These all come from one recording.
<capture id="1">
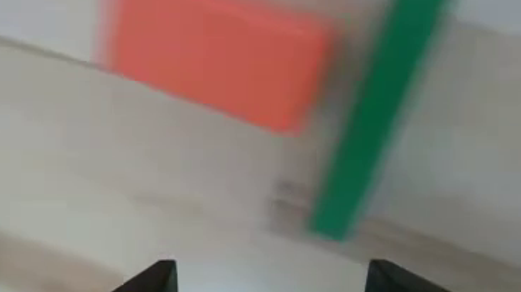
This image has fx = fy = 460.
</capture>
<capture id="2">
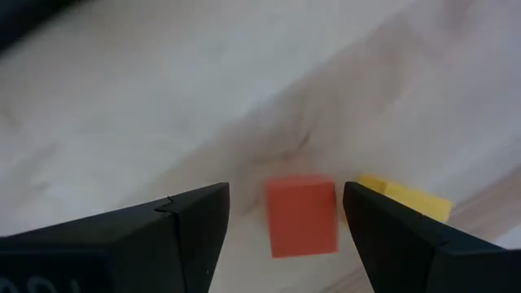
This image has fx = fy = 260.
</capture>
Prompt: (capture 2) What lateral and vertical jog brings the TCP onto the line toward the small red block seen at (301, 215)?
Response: 1 centimeter to the right, 1 centimeter down

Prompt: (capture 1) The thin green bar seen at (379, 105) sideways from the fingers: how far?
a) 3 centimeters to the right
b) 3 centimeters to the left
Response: a

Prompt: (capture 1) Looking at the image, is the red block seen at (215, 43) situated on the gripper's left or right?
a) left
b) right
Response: a

